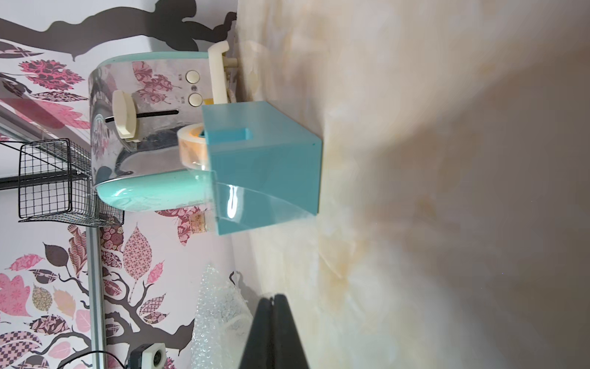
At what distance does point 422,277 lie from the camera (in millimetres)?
81

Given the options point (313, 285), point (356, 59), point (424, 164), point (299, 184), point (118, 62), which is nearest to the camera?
point (424, 164)

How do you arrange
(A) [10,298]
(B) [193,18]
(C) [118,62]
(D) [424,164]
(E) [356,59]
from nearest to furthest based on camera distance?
(D) [424,164] → (E) [356,59] → (C) [118,62] → (B) [193,18] → (A) [10,298]

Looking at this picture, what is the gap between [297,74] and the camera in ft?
0.485

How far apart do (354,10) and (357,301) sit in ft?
0.370

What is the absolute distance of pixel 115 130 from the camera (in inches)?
10.15

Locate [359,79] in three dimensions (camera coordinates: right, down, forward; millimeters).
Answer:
(24, -37, 94)

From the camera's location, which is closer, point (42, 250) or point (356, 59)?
point (356, 59)

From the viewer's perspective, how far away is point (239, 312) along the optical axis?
1.292 ft

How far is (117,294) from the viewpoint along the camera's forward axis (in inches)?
30.96

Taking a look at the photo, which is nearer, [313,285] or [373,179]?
[373,179]

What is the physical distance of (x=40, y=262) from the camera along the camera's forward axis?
71.7 cm

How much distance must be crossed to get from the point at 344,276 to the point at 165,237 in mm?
888

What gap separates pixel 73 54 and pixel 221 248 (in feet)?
2.268

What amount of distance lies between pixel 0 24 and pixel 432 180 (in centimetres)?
51.8

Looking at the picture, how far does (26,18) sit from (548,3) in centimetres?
50.0

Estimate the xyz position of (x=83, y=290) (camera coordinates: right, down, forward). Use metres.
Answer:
(-0.666, 0.310, 0.744)

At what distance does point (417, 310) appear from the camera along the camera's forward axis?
85mm

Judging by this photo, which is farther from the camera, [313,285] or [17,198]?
[17,198]

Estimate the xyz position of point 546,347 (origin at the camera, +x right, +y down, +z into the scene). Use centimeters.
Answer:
(4.8, 2.9, 5.4)

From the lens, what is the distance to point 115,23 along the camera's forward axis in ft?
1.088

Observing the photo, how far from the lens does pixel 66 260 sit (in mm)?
741

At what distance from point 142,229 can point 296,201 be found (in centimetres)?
89.6
